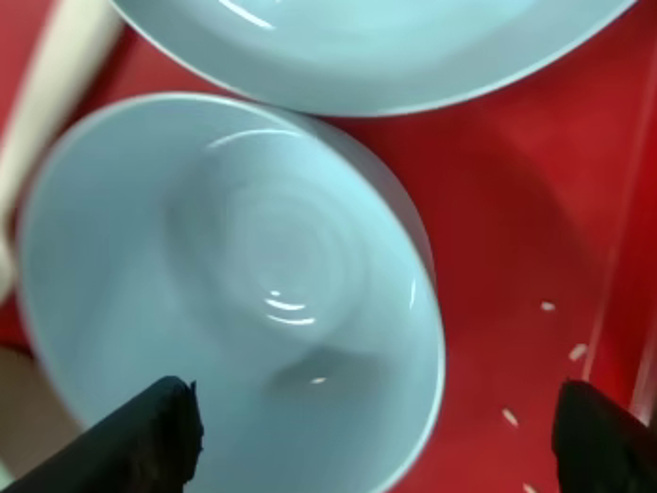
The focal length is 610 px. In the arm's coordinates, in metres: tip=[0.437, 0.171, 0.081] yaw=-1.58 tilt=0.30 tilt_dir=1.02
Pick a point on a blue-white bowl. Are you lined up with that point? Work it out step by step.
Blue-white bowl: pixel (236, 299)
Spot straight below the gripper: (451, 227)
Gap right in the picture ≈ -0.068 m
Gap up in the picture ≈ -0.031 m
Picture right, in the arm's axes = (cos(yaw), sin(yaw)) = (cos(-1.58), sin(-1.58)) = (-0.009, -1.000)
Picture up, in the arm's axes = (-sin(yaw), cos(yaw)) = (1.000, -0.009)
Move = gap right * picture right + gap up * picture up = -0.068 * (-0.009, -1.000) + (-0.031) * (1.000, -0.009) = (-0.030, 0.068) m
New position = tip + move = (0.437, 0.171) + (-0.030, 0.068) = (0.407, 0.239) m
Length of the move = sqrt((-0.030)^2 + 0.068^2) = 0.074 m
Lined up (within 0.02 m)? 0.074 >= 0.02, so no
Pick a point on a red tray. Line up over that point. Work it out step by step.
Red tray: pixel (576, 354)
Spot straight below the gripper: (451, 227)
Gap right in the picture ≈ 0.037 m
Gap up in the picture ≈ -0.035 m
Picture right, in the arm's axes = (cos(yaw), sin(yaw)) = (cos(-1.58), sin(-1.58)) = (-0.009, -1.000)
Picture up, in the arm's axes = (-sin(yaw), cos(yaw)) = (1.000, -0.009)
Move = gap right * picture right + gap up * picture up = 0.037 * (-0.009, -1.000) + (-0.035) * (1.000, -0.009) = (-0.035, -0.037) m
New position = tip + move = (0.437, 0.171) + (-0.035, -0.037) = (0.402, 0.134) m
Length of the move = sqrt((-0.035)^2 + (-0.037)^2) = 0.051 m
Lined up before the move (within 0.02 m)? 0.051 >= 0.02, so no
